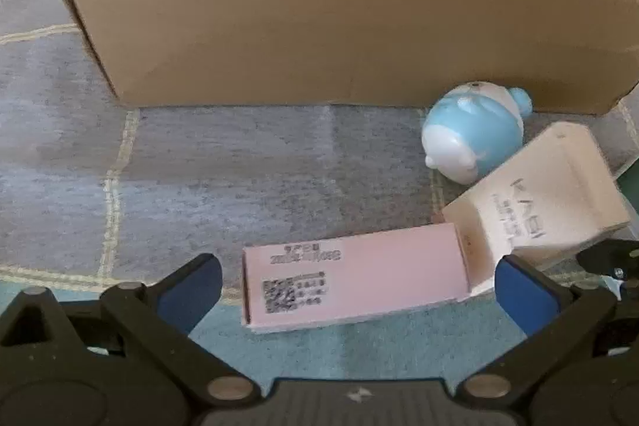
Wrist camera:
1. Compare the cardboard box at (247, 14) and the pink carton at (313, 284). Which is longer in real life?
A. the cardboard box
B. the pink carton
A
2. Down or up: in the picture, where is the pink carton at (313, 284) compared with the cardboard box at (247, 14)?
A. up
B. down
B
